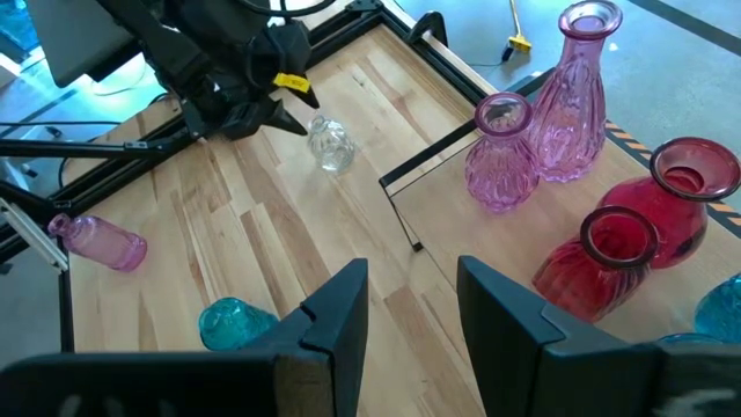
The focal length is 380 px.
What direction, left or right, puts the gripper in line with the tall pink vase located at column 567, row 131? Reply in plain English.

The side of the gripper that the tall pink vase located at column 567, row 131 is on is the right.

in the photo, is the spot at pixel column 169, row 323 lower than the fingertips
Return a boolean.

True.

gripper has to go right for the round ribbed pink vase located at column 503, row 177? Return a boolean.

true

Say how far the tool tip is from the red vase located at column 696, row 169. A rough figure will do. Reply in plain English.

The red vase located at column 696, row 169 is located 211 mm from the end effector's fingertips.

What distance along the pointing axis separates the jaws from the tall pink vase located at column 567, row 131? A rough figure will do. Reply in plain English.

The remaining forward travel before the fingers are even with the tall pink vase located at column 567, row 131 is 200 mm.

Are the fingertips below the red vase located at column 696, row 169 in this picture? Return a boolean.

True.

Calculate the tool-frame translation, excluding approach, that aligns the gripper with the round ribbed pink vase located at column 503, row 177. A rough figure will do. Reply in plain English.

The sideways and vertical offset from the gripper's axis to the round ribbed pink vase located at column 503, row 177 is 88 mm right and 27 mm down.

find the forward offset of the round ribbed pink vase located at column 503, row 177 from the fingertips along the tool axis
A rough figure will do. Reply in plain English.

To be level with the round ribbed pink vase located at column 503, row 177, the gripper must still advance 192 mm.

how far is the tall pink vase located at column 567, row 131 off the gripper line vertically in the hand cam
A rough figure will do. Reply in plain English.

In the wrist camera image, the vertical offset of the tall pink vase located at column 567, row 131 from the gripper's pointing line is 8 mm up.

